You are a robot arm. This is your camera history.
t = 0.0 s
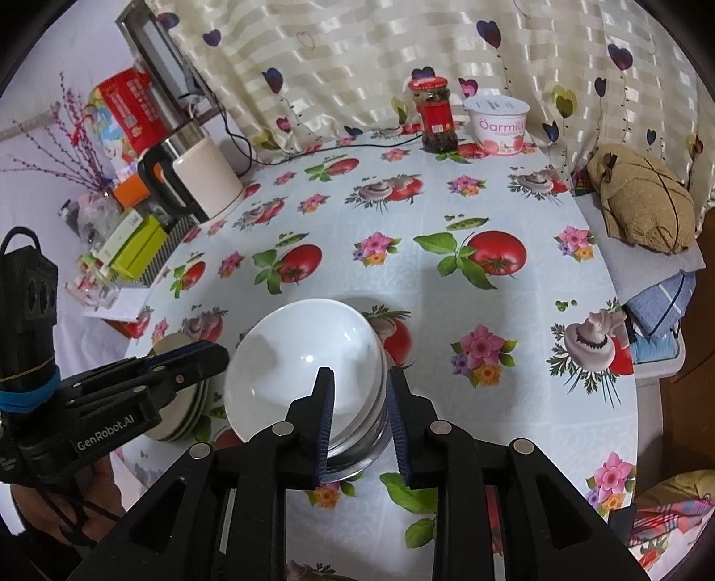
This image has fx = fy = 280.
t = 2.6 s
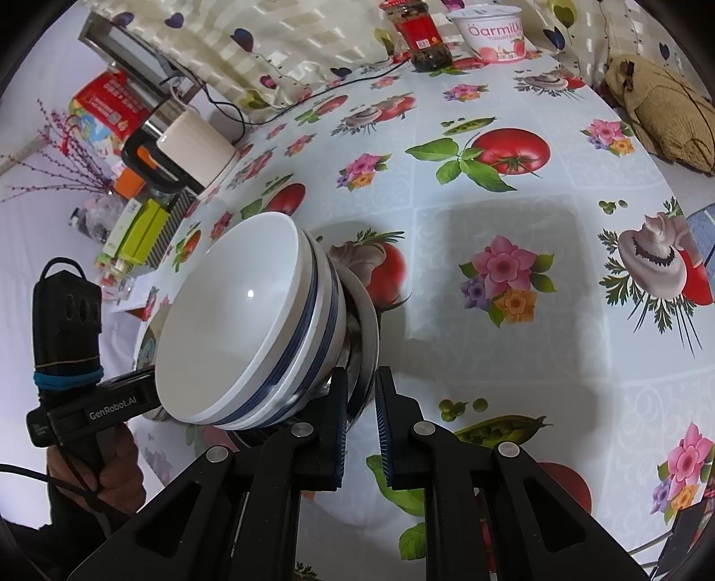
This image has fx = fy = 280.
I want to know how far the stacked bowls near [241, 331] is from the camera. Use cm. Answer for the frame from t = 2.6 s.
15.9 centimetres
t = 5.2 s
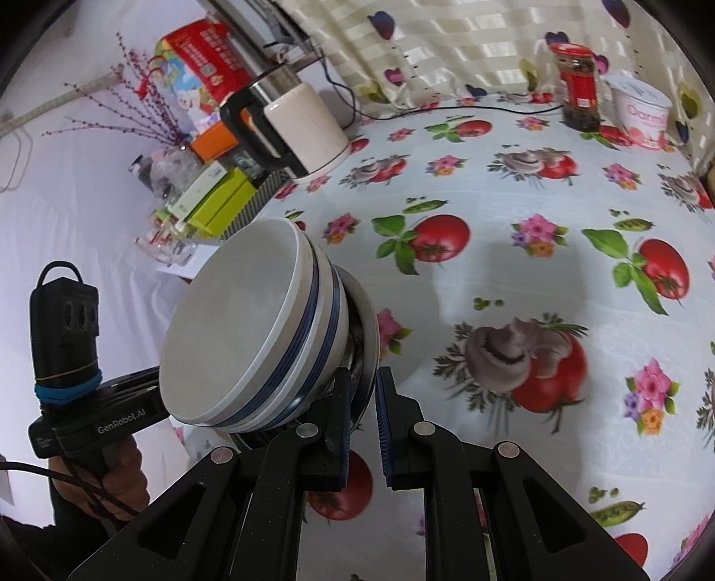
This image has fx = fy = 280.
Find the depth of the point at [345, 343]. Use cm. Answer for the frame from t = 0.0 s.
17.0 centimetres
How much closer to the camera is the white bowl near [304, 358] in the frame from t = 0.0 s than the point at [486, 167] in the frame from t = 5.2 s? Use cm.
10.5 centimetres
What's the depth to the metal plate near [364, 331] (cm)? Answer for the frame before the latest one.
12.6 centimetres
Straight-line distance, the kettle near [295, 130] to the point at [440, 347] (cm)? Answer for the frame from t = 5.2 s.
43.4 centimetres
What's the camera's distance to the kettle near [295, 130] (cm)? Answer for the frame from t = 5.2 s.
41.0 centimetres
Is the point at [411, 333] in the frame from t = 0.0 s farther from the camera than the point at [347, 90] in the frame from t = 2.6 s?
nope
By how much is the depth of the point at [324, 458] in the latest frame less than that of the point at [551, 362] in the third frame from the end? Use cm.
11.8 centimetres
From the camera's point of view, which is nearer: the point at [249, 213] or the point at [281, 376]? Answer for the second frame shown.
the point at [281, 376]
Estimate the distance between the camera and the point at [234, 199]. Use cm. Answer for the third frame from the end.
53.9 centimetres
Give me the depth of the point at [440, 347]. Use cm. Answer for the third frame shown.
21.2 centimetres
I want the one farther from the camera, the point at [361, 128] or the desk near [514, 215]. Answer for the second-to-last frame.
the point at [361, 128]
